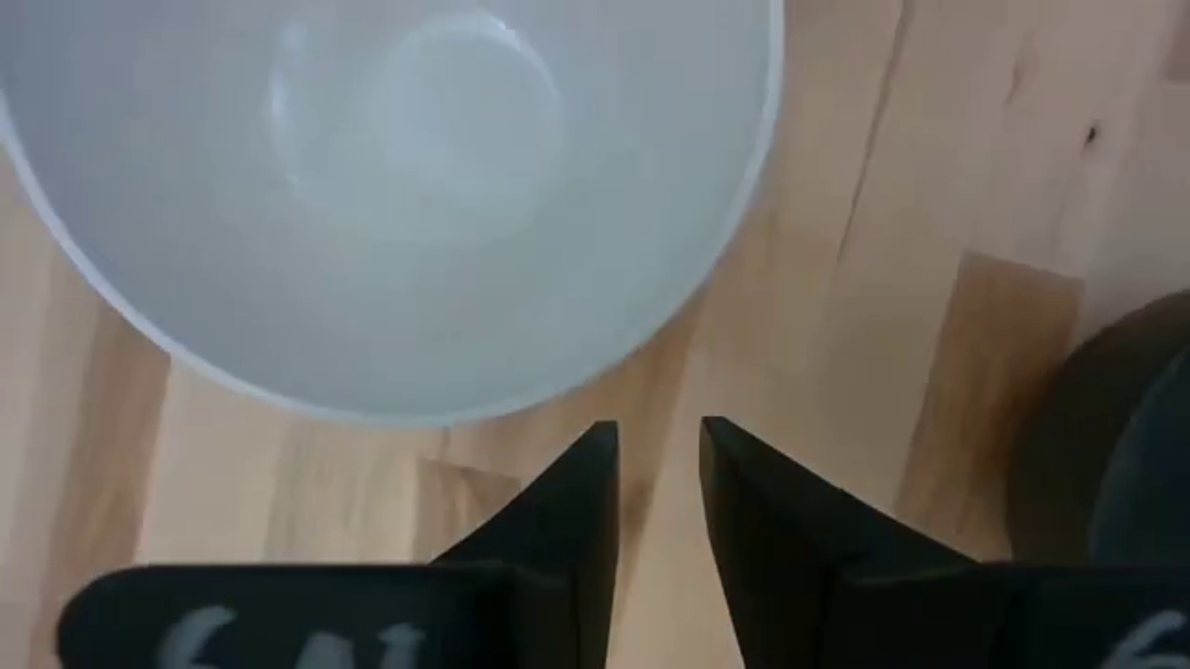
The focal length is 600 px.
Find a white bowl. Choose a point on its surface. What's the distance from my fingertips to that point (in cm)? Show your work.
Where the fingertips would meet: pixel (656, 445), depth: about 11.0 cm
White bowl: pixel (395, 197), depth: about 20.3 cm
Ahead = object depth - fingertip depth = 20.3 - 11.0 = 9.3 cm
Right of the fingertips: about -7.9 cm
Down from the fingertips: about -6.7 cm
Distance = sqrt(ahead^2 + right^2 + down^2) = sqrt(9.3^2 + (-7.9)^2 + (-6.7)^2) = 13.9 cm
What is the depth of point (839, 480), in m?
0.22
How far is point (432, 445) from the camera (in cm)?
21.2
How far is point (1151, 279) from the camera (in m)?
0.21
